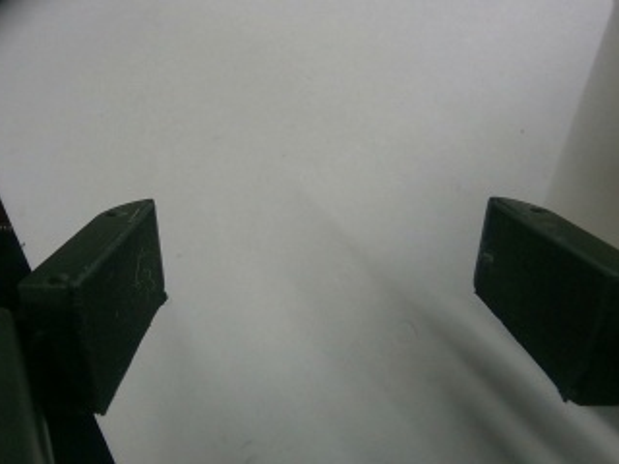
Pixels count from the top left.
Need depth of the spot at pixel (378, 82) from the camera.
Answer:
About 19.1 centimeters.
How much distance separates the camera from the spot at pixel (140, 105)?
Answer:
Approximately 22.5 centimeters.
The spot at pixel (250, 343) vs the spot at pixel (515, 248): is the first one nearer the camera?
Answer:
no
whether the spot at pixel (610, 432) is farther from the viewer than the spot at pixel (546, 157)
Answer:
no
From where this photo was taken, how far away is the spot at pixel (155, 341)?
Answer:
About 15.6 centimeters from the camera.
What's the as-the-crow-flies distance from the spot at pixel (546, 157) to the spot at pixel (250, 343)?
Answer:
It comes to 12.4 centimeters.
